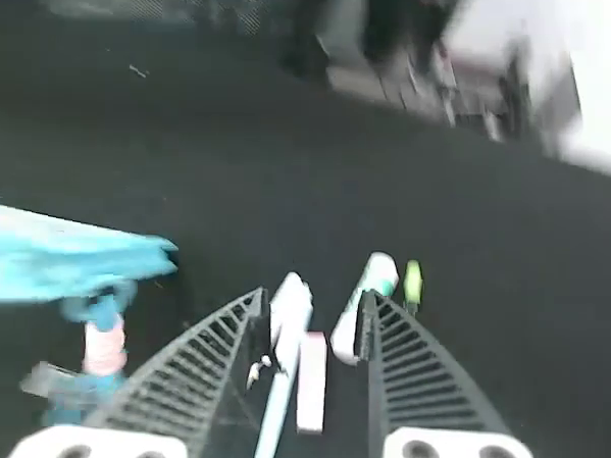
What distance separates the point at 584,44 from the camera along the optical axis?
1.07 m

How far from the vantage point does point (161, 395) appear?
3.61 inches

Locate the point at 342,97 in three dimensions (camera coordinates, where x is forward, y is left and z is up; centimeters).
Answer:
(48.1, -3.8, 13.7)

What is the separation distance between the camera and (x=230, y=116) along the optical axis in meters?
0.45

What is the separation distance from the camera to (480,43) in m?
1.49

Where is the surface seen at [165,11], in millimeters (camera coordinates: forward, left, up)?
(520, 157, 245)

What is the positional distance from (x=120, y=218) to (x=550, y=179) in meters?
0.40

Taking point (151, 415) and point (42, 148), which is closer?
point (151, 415)

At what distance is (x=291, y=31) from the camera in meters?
0.55

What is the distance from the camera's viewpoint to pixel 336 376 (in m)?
0.32

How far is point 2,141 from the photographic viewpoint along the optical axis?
400 millimetres

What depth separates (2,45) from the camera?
467mm

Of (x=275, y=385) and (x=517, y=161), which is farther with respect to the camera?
(x=517, y=161)

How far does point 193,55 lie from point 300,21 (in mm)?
133

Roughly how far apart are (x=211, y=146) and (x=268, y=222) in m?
0.10

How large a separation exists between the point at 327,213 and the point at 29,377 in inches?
9.68

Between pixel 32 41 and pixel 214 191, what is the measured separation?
0.27 metres

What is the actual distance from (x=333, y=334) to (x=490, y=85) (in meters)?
1.31

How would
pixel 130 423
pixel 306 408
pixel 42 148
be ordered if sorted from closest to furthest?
1. pixel 130 423
2. pixel 306 408
3. pixel 42 148

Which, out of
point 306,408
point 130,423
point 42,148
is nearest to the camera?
point 130,423

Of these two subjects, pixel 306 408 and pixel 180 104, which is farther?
pixel 180 104

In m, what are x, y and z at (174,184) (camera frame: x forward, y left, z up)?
(0.396, 0.112, 0.039)

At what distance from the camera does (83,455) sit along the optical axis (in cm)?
7.6
